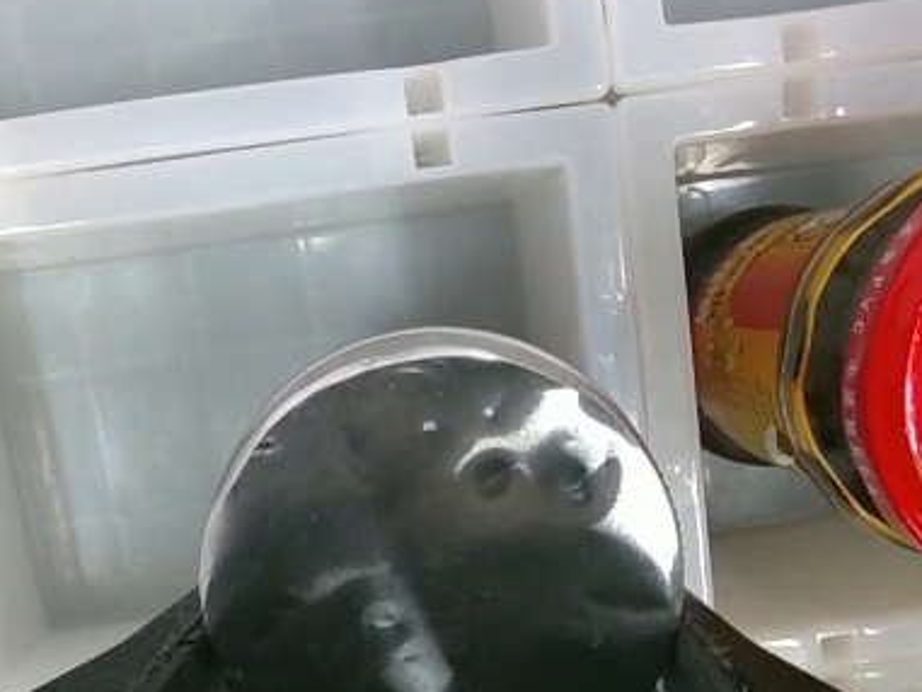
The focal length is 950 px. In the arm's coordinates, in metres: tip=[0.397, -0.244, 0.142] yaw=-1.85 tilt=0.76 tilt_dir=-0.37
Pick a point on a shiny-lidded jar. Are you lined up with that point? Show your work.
Shiny-lidded jar: pixel (439, 567)
Going straight down, the gripper lands at: (441, 592)
Gap right in the picture ≈ -0.003 m
Gap up in the picture ≈ 0.013 m
Picture right, in the arm's axes = (cos(yaw), sin(yaw)) = (cos(-1.85), sin(-1.85)) = (-0.276, -0.961)
Picture up, in the arm's axes = (-sin(yaw), cos(yaw)) = (0.961, -0.276)
Move = gap right × picture right + gap up × picture up = -0.003 × (-0.276, -0.961) + 0.013 × (0.961, -0.276) = (0.013, -0.001) m
Goal = tip + move = (0.397, -0.244) + (0.013, -0.001) = (0.410, -0.245) m
Length of the move = √(0.013² + (-0.001)²) = 0.013 m
Lined up (within 0.02 m)? 0.013 < 0.02, so yes
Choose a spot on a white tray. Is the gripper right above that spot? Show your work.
White tray: pixel (206, 119)
Going straight down, the gripper lands at: (441, 592)
Gap right in the picture ≈ -0.040 m
Gap up in the picture ≈ 0.081 m
Picture right, in the arm's axes = (cos(yaw), sin(yaw)) = (cos(-1.85), sin(-1.85)) = (-0.276, -0.961)
Picture up, in the arm's axes = (-sin(yaw), cos(yaw)) = (0.961, -0.276)
Move = gap right × picture right + gap up × picture up = -0.040 × (-0.276, -0.961) + 0.081 × (0.961, -0.276) = (0.089, 0.016) m
Goal = tip + move = (0.397, -0.244) + (0.089, 0.016) = (0.486, -0.228) m
Length of the move = √(0.089² + 0.016²) = 0.090 m
Lined up (within 0.02 m)? 0.090 ≥ 0.02, so no
